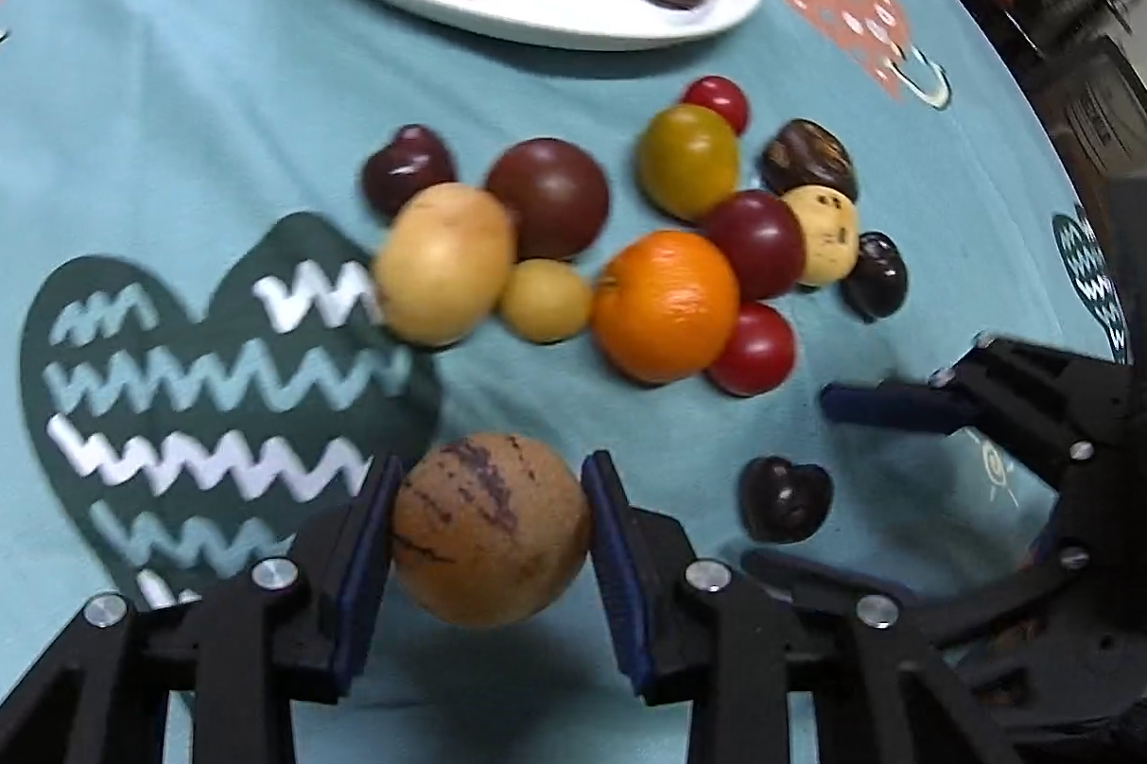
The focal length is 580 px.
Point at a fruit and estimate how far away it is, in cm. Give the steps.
Position in the image: (665, 300)
Endpoints: (617, 254), (713, 358)
Span in the image = √((713 - 617)² + (358 - 254)²) = 142 px
True span ≈ 4.1 cm
Distance = focal length · true span / span in the image = 580 · 4.1 / 142 = 16.7 cm
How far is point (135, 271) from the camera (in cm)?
16.3
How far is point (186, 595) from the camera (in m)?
0.135
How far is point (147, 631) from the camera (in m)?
0.065
